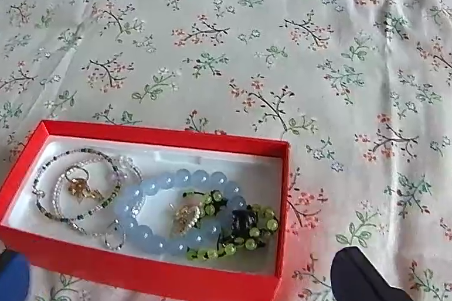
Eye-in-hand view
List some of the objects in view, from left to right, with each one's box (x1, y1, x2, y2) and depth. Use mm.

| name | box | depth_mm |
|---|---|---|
| thin beaded bracelet | [50, 155, 144, 251] | 245 |
| blue bead bracelet | [114, 169, 246, 257] | 204 |

